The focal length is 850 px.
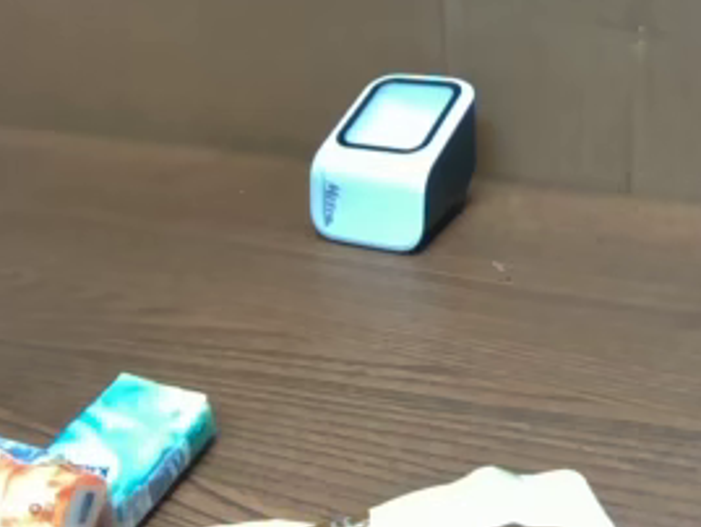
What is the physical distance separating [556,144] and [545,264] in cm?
14.0

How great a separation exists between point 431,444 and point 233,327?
161 mm

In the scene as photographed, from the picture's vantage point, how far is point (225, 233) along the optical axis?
0.63 metres

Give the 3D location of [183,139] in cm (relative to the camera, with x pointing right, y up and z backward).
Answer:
(-16.6, 12.5, -85.0)

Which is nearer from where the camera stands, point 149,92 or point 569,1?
point 569,1

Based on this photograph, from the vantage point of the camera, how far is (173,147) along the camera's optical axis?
828 mm

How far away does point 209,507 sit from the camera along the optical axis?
0.38 metres

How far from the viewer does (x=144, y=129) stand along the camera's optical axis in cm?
87.2

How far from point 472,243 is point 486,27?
0.17 metres

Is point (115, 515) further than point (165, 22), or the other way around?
point (165, 22)

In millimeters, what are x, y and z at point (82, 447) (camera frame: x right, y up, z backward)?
(-116, -79, -375)

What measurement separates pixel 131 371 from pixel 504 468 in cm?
21.8

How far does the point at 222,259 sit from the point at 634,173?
30.9cm

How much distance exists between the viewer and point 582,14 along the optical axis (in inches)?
23.22

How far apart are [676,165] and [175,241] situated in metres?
0.37

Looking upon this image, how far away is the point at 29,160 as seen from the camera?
83.8 cm

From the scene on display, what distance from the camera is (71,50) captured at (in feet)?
2.89

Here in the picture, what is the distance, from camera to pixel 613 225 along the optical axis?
581mm

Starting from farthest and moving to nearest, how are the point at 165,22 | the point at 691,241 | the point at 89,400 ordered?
1. the point at 165,22
2. the point at 691,241
3. the point at 89,400

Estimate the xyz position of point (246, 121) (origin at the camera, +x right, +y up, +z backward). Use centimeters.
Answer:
(-9.7, 13.4, -79.7)

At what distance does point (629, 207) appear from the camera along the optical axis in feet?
1.99

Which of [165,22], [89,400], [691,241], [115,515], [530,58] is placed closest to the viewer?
[115,515]

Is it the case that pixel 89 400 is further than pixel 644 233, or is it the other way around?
pixel 644 233
